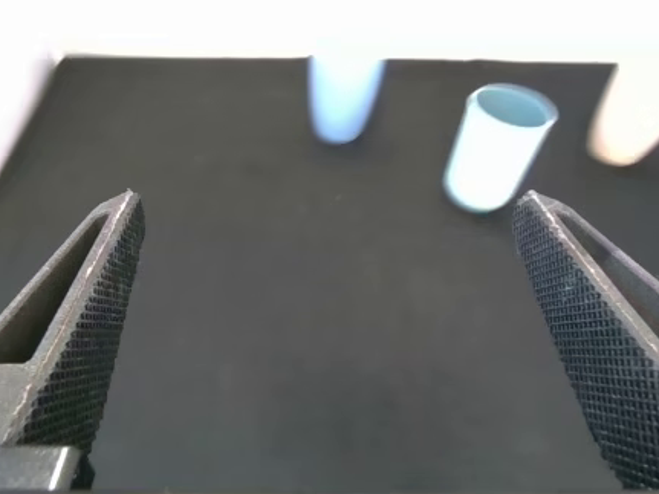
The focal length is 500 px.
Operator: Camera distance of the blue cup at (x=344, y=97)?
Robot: 50.1 centimetres.
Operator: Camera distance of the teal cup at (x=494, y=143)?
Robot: 42.8 centimetres.
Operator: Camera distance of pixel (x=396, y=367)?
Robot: 36.1 centimetres.
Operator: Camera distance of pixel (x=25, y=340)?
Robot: 8.1 centimetres.
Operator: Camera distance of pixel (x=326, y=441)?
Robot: 31.8 centimetres.
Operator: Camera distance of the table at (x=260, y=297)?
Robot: 39.2 centimetres.
